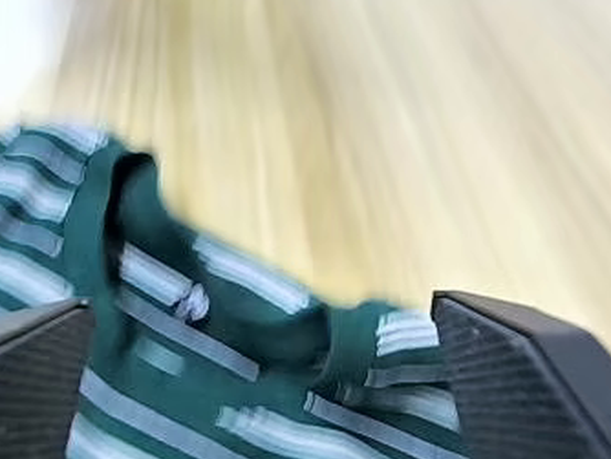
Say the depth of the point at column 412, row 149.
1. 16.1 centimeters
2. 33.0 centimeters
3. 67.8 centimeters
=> 2
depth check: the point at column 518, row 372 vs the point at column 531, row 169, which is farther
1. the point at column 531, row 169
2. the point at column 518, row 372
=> 1
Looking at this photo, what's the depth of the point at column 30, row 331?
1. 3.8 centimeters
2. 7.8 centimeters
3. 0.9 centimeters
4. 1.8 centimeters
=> 2
